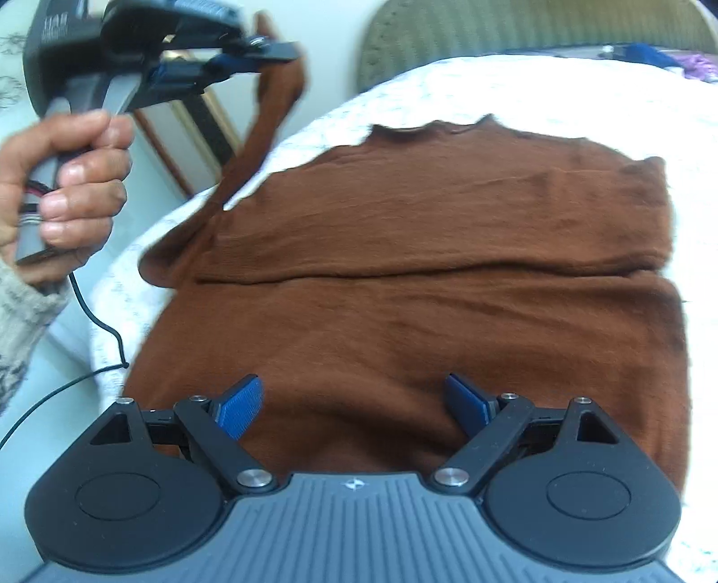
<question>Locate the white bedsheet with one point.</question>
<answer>561,90</answer>
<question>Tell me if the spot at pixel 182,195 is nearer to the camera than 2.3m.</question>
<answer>yep</answer>
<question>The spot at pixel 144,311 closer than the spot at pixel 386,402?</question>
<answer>nope</answer>
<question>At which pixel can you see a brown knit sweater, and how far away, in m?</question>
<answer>426,251, 0.212m</answer>
